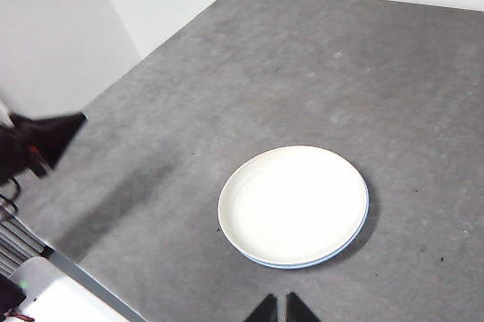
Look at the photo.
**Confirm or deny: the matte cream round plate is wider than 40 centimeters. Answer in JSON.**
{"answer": false}

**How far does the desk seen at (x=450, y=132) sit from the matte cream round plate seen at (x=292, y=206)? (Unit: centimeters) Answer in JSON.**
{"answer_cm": 25.6}

